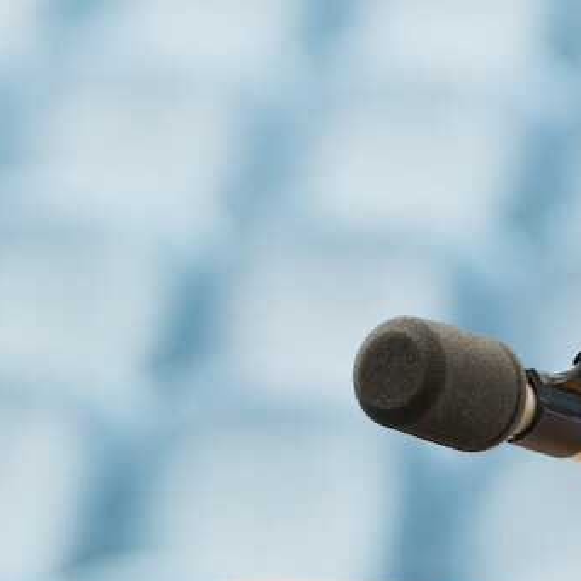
To grasp the black foam microphone windscreen located at (440, 384), what opening width is needed?
A) 0.027 metres
B) 0.050 metres
=> B
